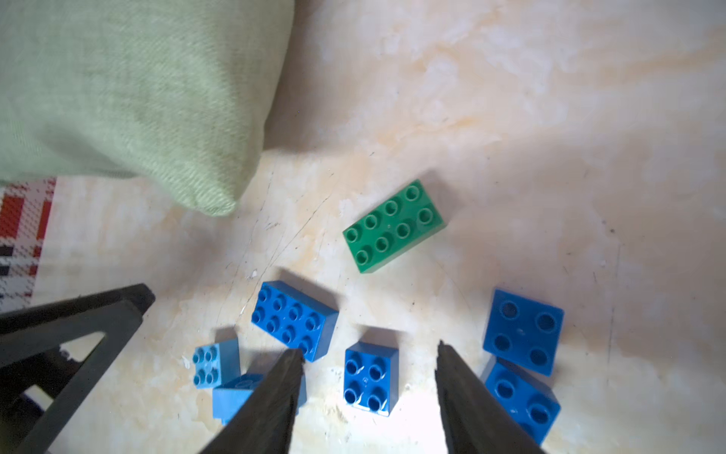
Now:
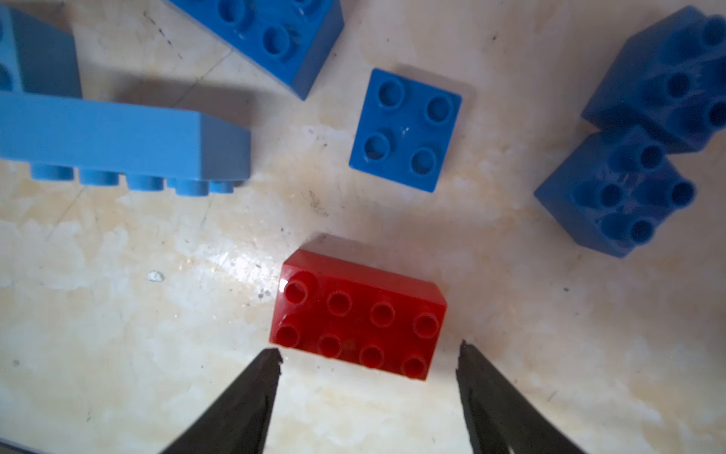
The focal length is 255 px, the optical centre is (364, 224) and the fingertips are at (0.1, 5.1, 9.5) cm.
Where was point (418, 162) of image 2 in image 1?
[371, 404]
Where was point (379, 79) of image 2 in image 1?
[346, 358]
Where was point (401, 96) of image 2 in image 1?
[356, 368]
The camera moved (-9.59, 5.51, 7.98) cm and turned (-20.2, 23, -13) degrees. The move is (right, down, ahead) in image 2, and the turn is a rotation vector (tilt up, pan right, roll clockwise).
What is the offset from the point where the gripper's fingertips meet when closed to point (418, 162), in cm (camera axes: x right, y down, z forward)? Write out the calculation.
In image 1: (371, 404)
Lens distortion: small
With the camera's turn undone = (371, 404) rotated by (20.2, -23, 13) degrees = (242, 288)
Shift in x = 242 - 418 = -176 px
Pixels from centre = 242 - 364 = -122 px
Depth = (focal length * move right - pixels from centre * move ahead) / shift = (255 * (-9.59) - (-122) * 7.98) / (-176) = (-2445.45 - (-973.56)) / (-176) = -1471.89 / (-176) = 8.4 cm
Right of the camera = (x - centre x) * depth / focal length = (418 - 364) * 8.4 / 255 = 1.8 cm
Down from the camera = (y - centre y) * depth / focal length = (162 - 224) * 8.4 / 255 = -2.0 cm
From the fingertips = (right, down, depth) - fingertips = (1.8, -2.0, 8.4) - (0.1, 5.1, 9.5) = (1.7, -7.1, -1.1) cm
Would closing now pinch that exact spot? no
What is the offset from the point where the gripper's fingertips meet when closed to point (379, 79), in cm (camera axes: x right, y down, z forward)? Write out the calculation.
In image 1: (346, 358)
Lens distortion: small, but non-square pixels can throw off triangulation
Depth by eye ≈ 8.4 cm
Right of the camera ≈ 0.5 cm
Down from the camera ≈ -4.5 cm
From the fingertips = (right, down, depth) - fingertips = (0.5, -4.5, 8.4) - (0.1, 5.1, 9.5) = (0.4, -9.6, -1.1) cm
Would closing now pinch that exact spot? no
